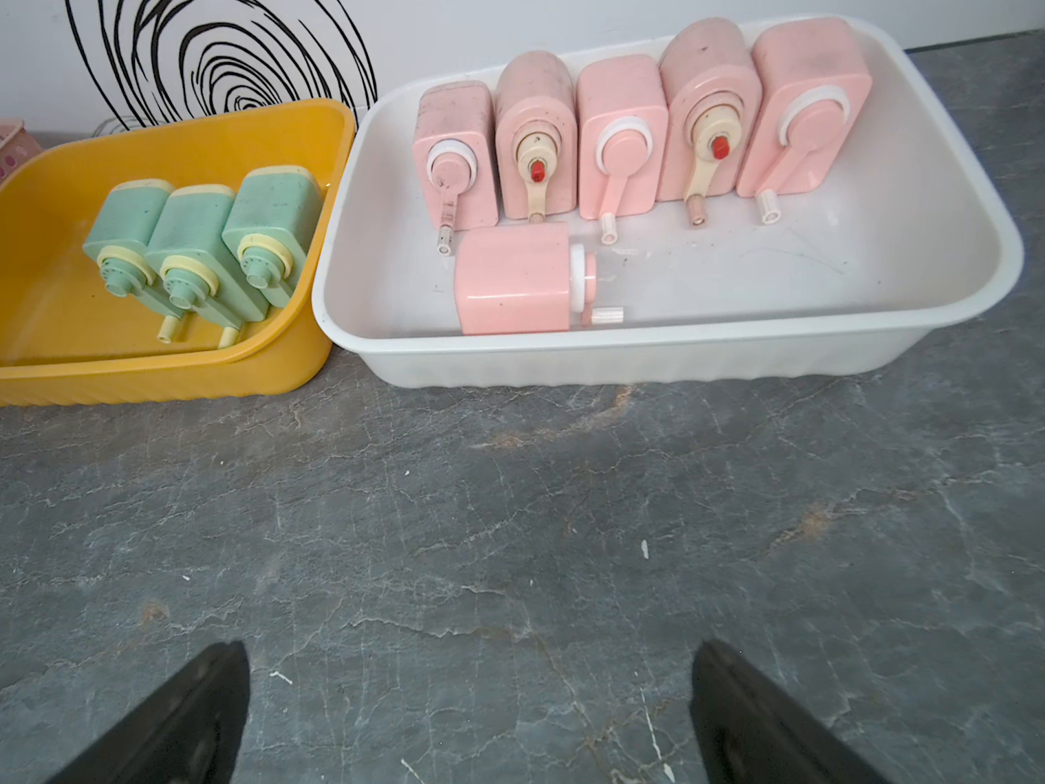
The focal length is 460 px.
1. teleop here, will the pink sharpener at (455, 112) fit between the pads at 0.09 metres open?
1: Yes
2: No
1
